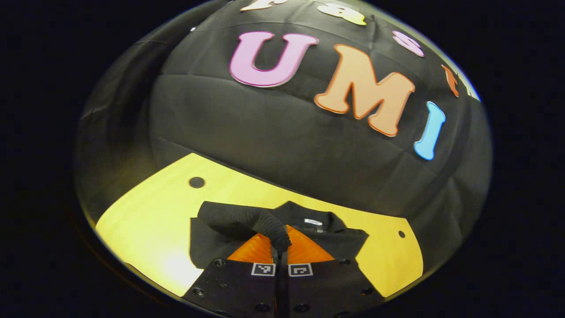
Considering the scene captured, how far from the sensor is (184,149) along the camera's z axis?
0.491 metres

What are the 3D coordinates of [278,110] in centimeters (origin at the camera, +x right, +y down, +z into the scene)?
(-1.2, -18.2, 42.1)

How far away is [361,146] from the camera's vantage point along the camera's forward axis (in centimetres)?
42.6

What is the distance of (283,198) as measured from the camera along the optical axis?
1.371 ft

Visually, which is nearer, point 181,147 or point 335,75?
point 335,75

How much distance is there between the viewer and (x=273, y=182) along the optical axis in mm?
518

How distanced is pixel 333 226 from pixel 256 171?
13.21 inches

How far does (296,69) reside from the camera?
35.6cm

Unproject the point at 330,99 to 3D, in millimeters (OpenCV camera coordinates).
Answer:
(151, -220, 382)

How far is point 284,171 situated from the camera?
1.635ft

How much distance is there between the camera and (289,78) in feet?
1.226

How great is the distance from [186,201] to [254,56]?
1.800ft

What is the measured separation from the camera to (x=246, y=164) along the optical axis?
0.497 metres

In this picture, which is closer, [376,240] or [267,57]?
[376,240]

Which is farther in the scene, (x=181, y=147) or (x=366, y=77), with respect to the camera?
(x=181, y=147)

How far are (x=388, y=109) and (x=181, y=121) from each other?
0.798 m

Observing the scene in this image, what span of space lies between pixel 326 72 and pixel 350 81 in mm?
84

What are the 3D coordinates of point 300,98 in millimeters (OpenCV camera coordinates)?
(58, -223, 398)

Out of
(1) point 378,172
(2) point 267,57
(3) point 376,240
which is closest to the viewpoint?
(3) point 376,240

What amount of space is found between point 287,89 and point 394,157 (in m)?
0.474

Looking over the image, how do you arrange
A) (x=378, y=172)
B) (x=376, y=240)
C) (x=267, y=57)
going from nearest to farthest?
(x=376, y=240) < (x=267, y=57) < (x=378, y=172)

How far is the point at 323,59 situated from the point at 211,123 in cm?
47.0

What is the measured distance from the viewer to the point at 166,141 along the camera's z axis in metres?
0.480
